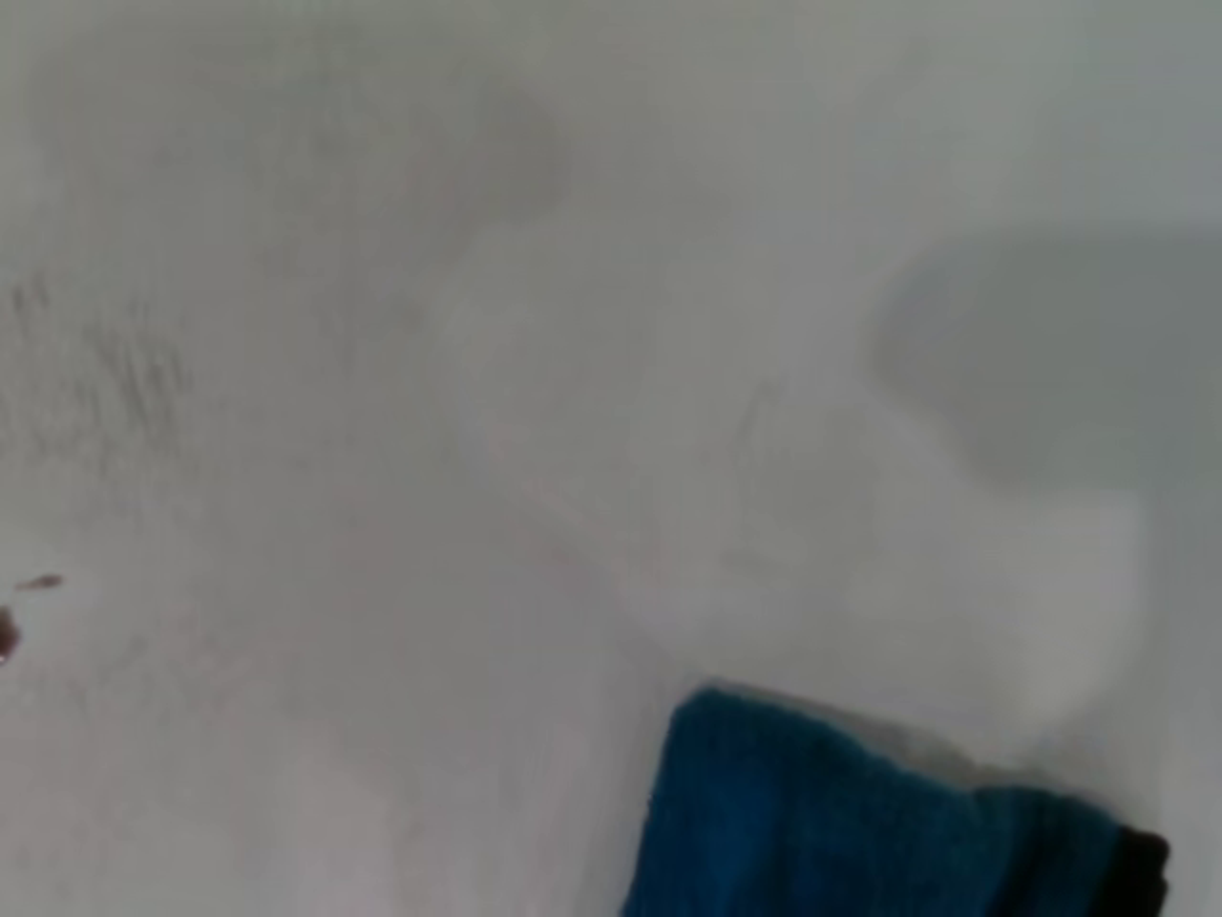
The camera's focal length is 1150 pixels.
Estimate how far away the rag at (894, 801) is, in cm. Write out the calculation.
Real span ≈ 7.9 cm
Endpoints: (650, 801), (1085, 801)
Apparent span = 1085 - 650 = 435 px
Distance from the camera = focal length × real span / apparent span = 1150 × 7.9 / 435 = 20.9 cm
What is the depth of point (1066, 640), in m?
0.224
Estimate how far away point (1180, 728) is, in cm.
22.0
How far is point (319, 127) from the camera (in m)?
0.253
